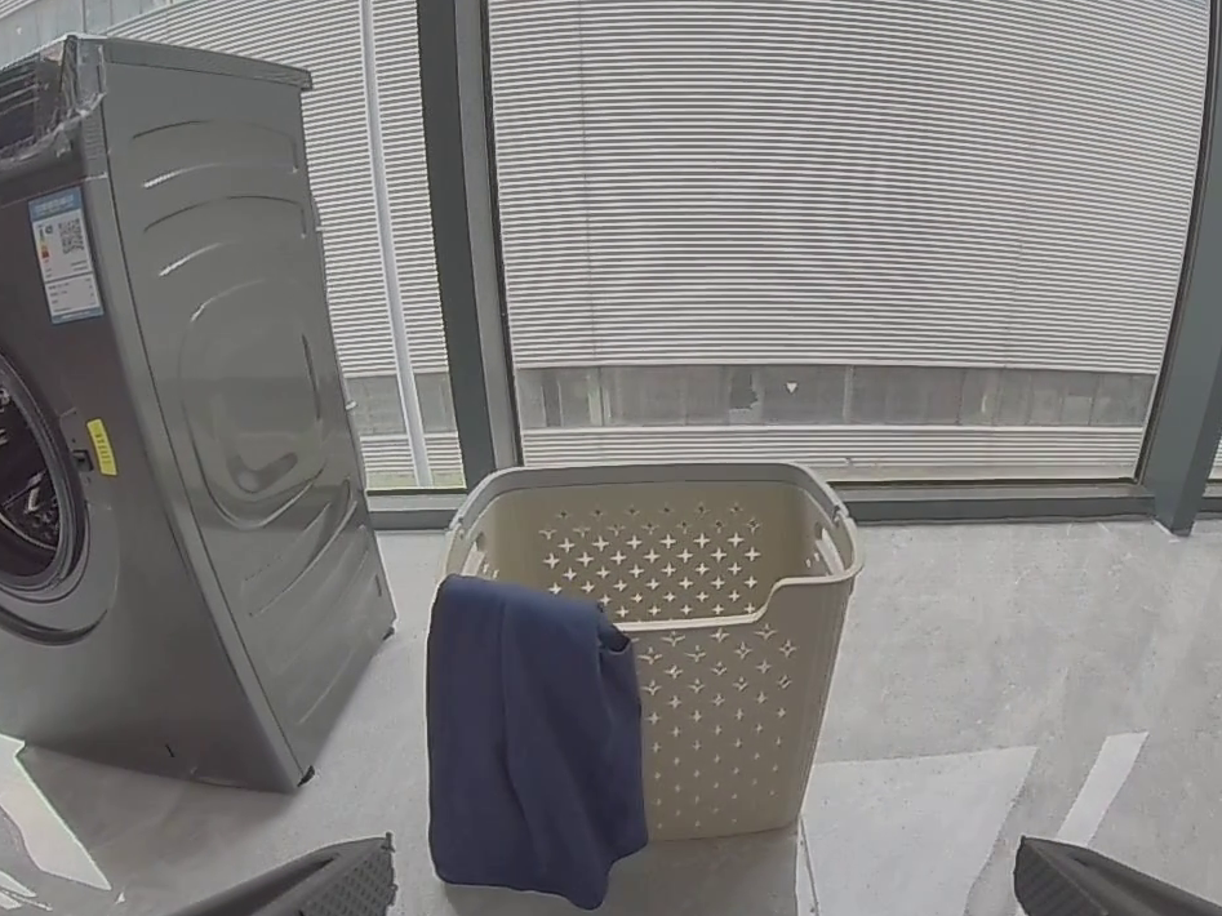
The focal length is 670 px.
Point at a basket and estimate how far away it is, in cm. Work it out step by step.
Pixel: (724, 568)
Edges: (649, 463), (660, 838)
Size in pixels = sqrt((660 - 649)**2 + (838 - 463)**2) = 375 px
True size ~ 41.8 cm
Depth = focal length * true size / size in pixels = 670 * 41.8 / 375 = 74.7 cm
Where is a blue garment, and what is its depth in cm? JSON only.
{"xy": [534, 698], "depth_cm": 52.5}
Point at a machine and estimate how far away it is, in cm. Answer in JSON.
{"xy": [87, 423], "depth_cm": 48.7}
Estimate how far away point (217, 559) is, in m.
0.599
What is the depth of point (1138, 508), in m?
1.390
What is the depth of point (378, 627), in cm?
99.3
